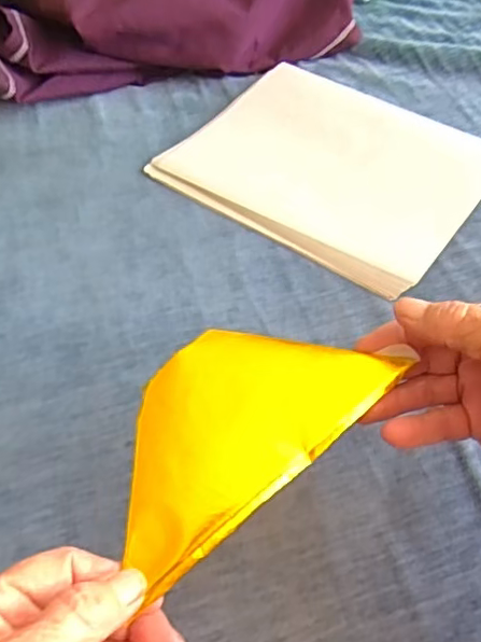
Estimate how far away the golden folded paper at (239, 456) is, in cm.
30.0
